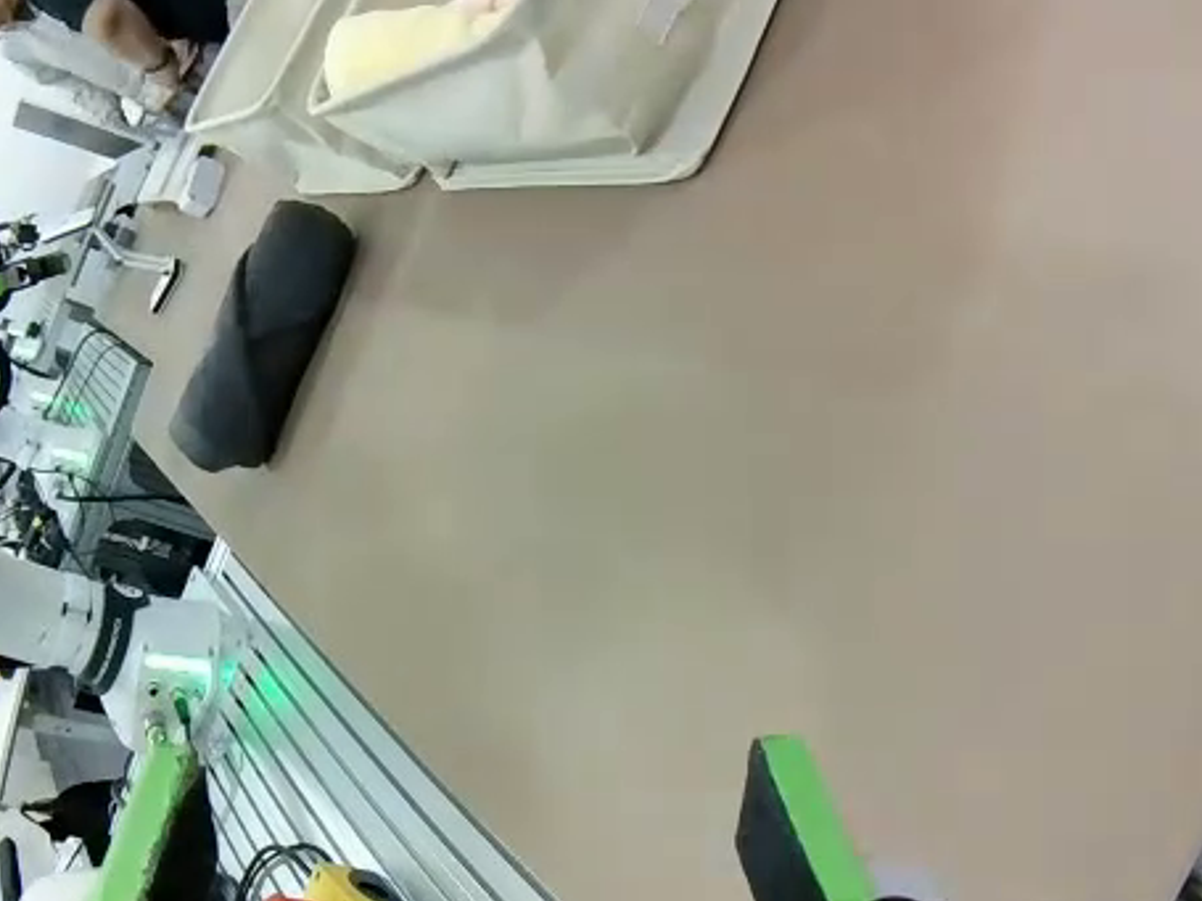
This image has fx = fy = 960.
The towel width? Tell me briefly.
Roughly 3 inches.
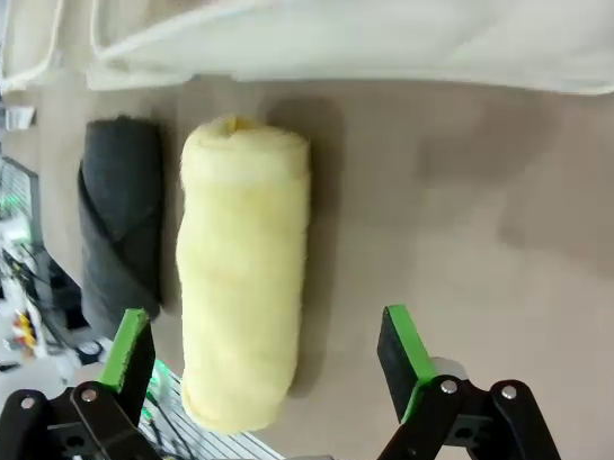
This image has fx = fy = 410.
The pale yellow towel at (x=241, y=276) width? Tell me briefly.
Roughly 3 inches.
